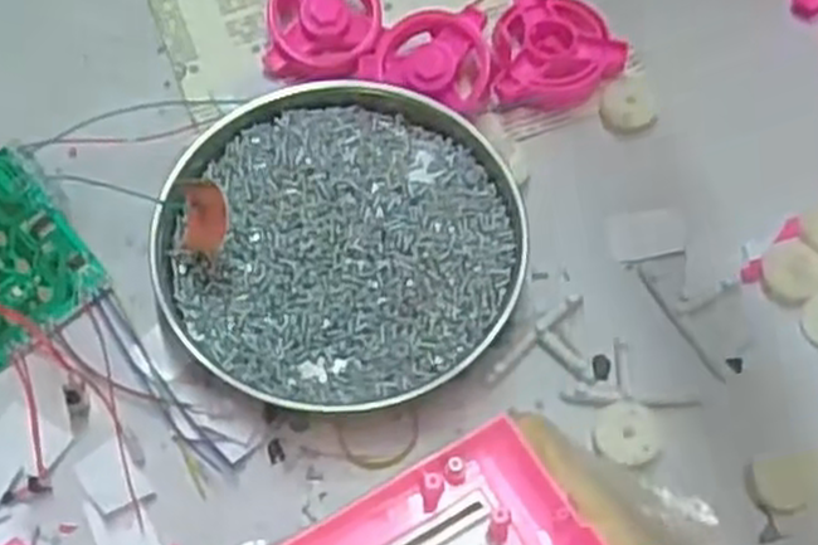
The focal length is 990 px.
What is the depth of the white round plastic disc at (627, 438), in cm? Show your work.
Edge pixels: (592, 433), (661, 434)
Real size ≈ 2.4 cm
Size in pixels = √((661 - 592)² + (434 - 433)²) = 69 px
Depth = focal length × real size / size in pixels = 990 × 2.4 / 69 = 34.4 cm
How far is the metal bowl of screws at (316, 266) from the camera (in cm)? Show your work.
Edge pixels: (151, 245), (529, 245)
Real size ≈ 14.4 cm
Size in pixels = 529 - 151 = 378 px
Depth = focal length × real size / size in pixels = 990 × 14.4 / 378 = 37.7 cm
